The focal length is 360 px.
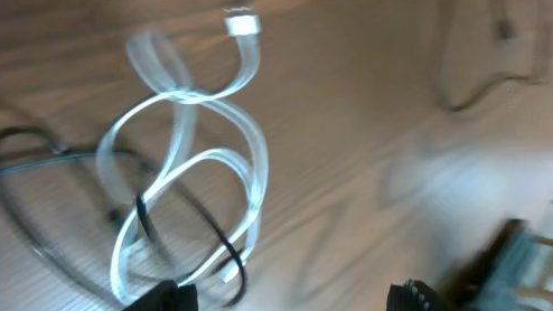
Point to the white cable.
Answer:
(193, 162)

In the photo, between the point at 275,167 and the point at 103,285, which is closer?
the point at 103,285

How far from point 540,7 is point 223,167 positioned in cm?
65.2

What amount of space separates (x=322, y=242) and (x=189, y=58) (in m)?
0.200

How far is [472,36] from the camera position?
499 mm

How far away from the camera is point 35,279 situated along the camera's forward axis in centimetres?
22.6

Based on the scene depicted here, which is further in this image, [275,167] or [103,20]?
[275,167]

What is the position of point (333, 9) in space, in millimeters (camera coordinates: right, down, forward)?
(57, -145, 367)

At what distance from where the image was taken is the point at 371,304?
36.8 cm

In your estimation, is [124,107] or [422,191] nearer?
[124,107]

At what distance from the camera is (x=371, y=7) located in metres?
0.396

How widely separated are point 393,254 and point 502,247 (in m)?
0.211

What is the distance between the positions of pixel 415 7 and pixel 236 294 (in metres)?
0.382

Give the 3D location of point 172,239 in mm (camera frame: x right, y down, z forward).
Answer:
(-76, 63, 270)

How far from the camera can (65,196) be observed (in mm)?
238

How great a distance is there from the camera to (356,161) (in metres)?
0.370

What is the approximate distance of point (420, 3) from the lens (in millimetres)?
441

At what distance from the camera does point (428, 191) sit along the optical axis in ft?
1.403
